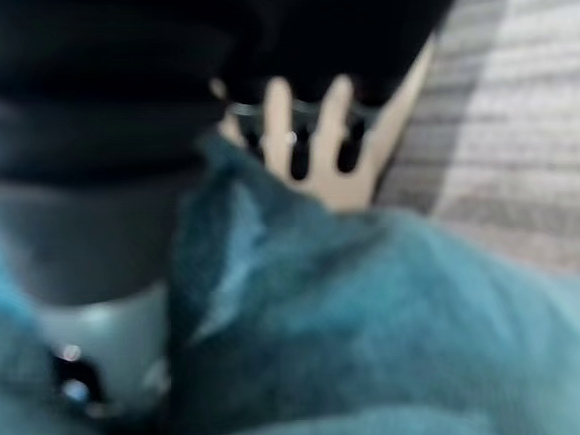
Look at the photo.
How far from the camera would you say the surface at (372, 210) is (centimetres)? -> 13.1 centimeters
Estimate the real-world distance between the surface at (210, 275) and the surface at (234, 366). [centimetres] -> 2.7 centimeters
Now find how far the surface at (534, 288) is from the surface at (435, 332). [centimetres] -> 5.2 centimeters
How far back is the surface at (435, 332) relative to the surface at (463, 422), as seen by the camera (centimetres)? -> 2.6 centimeters
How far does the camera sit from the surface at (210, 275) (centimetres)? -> 9.8 centimeters
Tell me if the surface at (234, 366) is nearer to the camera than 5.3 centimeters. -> no
